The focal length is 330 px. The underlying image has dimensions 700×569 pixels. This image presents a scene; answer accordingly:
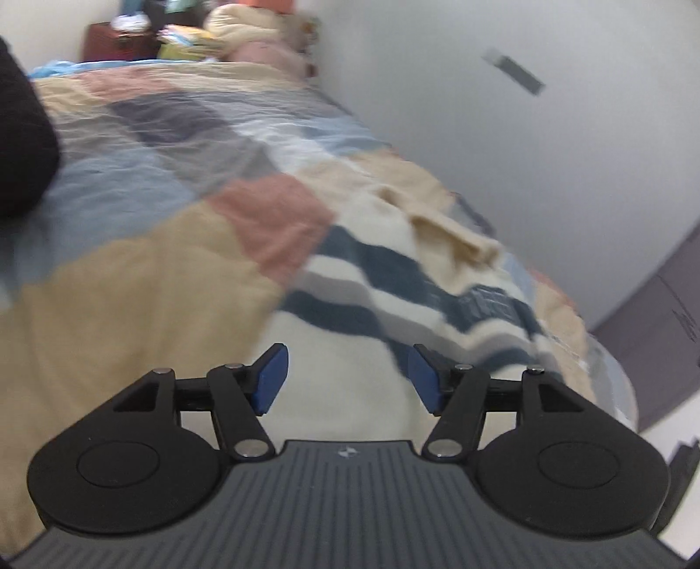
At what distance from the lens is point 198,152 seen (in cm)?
43.9

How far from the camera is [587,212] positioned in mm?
1520

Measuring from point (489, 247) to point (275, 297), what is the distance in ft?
1.521

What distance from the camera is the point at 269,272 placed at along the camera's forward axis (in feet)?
1.191

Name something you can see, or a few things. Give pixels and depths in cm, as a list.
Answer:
- white wall (525,131): 151.9 cm
- striped fleece sweater (394,307): 40.6 cm

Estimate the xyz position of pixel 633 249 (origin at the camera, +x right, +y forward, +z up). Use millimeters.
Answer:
(1664, 1443, 144)

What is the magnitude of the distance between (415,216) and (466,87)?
4.777 ft

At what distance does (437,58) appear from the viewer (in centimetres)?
155.3

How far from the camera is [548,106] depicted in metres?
1.396

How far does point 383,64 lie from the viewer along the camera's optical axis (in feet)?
5.564

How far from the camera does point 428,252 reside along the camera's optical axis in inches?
22.05

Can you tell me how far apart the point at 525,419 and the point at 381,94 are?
2.050 meters

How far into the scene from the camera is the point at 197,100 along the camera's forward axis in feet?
1.805

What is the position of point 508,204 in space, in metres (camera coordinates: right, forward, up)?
(0.877, 1.725, 0.397)

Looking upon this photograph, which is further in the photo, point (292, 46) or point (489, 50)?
point (292, 46)

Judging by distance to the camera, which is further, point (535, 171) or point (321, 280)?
point (535, 171)

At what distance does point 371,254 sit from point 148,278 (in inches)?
10.81

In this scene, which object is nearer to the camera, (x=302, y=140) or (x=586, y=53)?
(x=302, y=140)
